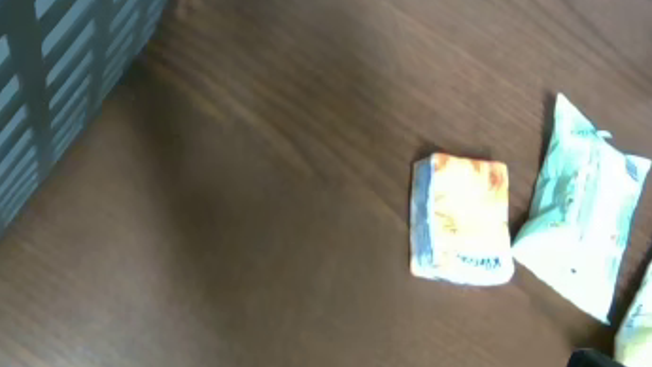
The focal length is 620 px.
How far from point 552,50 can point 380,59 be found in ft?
0.45

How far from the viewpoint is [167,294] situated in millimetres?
333

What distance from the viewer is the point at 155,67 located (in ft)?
1.20

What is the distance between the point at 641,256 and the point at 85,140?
37.2 centimetres

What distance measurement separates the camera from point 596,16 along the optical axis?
490 mm

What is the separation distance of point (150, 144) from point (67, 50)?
17.3cm

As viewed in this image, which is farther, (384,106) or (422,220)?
(384,106)

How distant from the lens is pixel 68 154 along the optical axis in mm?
334

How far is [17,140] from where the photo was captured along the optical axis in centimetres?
19.4

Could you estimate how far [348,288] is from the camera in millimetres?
368

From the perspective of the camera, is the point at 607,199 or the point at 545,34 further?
the point at 545,34

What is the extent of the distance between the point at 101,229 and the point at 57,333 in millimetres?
59

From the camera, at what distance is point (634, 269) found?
43.7 centimetres

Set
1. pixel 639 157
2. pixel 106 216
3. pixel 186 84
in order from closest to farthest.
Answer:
pixel 106 216, pixel 186 84, pixel 639 157

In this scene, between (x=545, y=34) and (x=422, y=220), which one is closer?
(x=422, y=220)

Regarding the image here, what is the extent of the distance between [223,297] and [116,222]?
0.07 m

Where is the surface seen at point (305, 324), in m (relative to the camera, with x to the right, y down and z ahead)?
(-0.013, 0.081, 0.354)

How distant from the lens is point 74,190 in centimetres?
33.1

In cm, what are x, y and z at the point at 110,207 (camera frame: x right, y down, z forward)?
(-12.2, 1.3, 33.5)

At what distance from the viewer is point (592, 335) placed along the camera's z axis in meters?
0.41

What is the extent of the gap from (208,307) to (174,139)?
100 millimetres

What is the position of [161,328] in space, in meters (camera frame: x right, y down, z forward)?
(-0.090, 0.079, 0.328)

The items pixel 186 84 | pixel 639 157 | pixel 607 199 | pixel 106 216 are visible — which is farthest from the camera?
pixel 639 157
